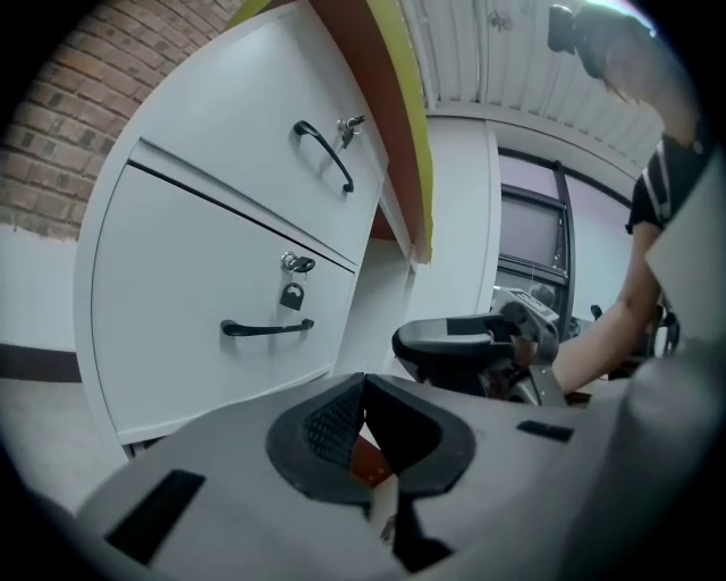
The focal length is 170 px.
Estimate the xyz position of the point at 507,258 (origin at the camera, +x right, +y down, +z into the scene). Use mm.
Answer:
(1389, -313, 1336)

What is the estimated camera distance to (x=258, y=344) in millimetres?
154

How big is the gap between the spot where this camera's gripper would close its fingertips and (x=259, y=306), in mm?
118

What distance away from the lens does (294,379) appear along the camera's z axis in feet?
0.71

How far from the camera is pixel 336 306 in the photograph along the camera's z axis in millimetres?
277

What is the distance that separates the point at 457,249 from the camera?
1271 mm

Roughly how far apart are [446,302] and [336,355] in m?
1.18

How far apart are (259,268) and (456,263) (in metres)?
1.42

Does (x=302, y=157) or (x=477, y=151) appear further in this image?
(x=477, y=151)

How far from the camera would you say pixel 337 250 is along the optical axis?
0.24 metres

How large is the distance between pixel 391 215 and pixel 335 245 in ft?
1.01

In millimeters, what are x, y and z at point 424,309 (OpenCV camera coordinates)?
(497, 144, 1305)

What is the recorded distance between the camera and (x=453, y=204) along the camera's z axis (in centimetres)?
131.7

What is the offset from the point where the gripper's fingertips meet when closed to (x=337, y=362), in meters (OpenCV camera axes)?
(-0.135, 0.324, 0.750)

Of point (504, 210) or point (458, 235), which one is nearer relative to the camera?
point (458, 235)

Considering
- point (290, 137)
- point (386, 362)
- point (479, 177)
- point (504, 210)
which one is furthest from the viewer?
point (504, 210)

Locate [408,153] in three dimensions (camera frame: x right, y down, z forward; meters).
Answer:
(0.098, -0.286, 0.296)

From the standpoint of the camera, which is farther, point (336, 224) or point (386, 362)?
point (386, 362)

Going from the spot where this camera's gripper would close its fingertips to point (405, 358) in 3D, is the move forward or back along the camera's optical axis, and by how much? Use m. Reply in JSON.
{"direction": "forward", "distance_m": 0.028}

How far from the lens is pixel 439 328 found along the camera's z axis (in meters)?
0.13

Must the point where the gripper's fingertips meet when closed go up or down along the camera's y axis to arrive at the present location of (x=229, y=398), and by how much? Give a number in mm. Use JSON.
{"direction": "down", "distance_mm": 52}

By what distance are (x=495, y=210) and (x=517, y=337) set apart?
1640mm

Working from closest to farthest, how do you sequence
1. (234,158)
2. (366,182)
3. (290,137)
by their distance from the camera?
(234,158)
(290,137)
(366,182)

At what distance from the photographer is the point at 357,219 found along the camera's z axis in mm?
270

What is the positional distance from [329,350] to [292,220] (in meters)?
0.22

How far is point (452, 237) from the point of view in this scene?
129.6 cm

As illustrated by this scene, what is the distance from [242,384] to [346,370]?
0.76m
